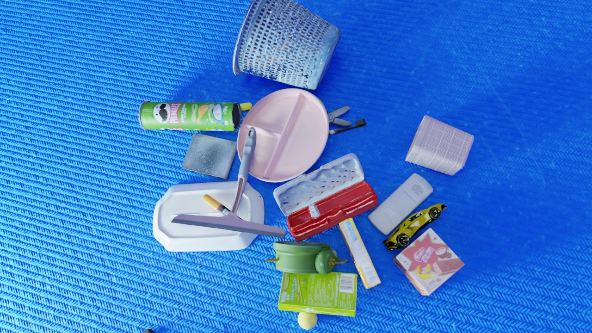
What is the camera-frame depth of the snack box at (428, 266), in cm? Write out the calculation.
Edge pixels: (408, 279), (447, 245)
Physical size parallel to the image plane ≈ 10.4 cm
Apparent size = √((447 - 408)² + (279 - 245)²) = 52 px
Focal length ≈ 420 px
Depth = focal length · physical size / apparent size = 420 · 10.4 / 52 = 84.0 cm
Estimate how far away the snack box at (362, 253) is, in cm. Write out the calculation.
Edge pixels: (344, 220), (374, 287)
Physical size parallel to the image plane ≈ 15.0 cm
Apparent size = √((374 - 344)² + (287 - 220)²) = 73 px
Depth = focal length · physical size / apparent size = 420 · 15.0 / 73 = 86.3 cm
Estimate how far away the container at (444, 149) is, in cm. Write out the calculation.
Edge pixels: (414, 137), (467, 159)
Physical size parallel to the image plane ≈ 12.4 cm
Apparent size = √((467 - 414)² + (159 - 137)²) = 57 px
Depth = focal length · physical size / apparent size = 420 · 12.4 / 57 = 91.4 cm
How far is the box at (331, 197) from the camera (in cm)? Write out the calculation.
Edge pixels: (282, 213), (364, 175)
Physical size parallel to the image plane ≈ 19.3 cm
Apparent size = √((364 - 282)² + (213 - 175)²) = 90 px
Depth = focal length · physical size / apparent size = 420 · 19.3 / 90 = 90.1 cm
